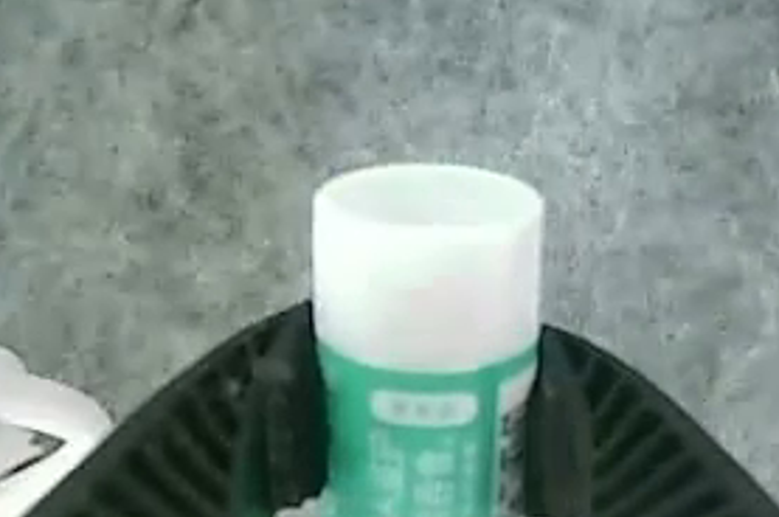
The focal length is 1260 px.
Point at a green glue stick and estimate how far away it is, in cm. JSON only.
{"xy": [426, 245], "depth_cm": 11.1}
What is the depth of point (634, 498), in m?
0.103
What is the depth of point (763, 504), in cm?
10.1
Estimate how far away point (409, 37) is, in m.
0.199
